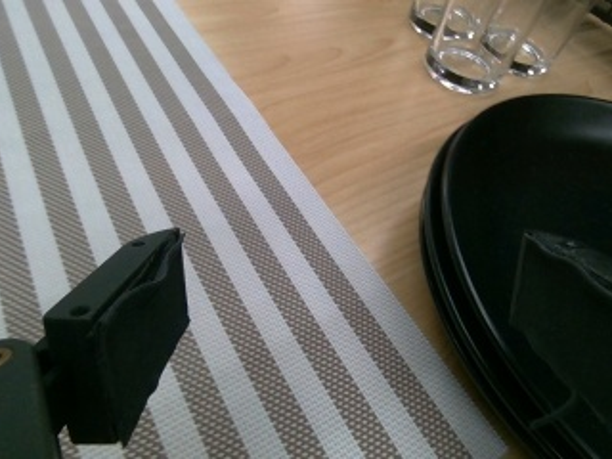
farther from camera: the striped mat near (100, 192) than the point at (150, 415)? Yes.
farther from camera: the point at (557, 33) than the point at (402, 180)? Yes.
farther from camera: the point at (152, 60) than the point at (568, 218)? Yes.
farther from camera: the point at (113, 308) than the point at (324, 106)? No.
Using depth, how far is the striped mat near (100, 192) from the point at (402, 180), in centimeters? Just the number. 15.1
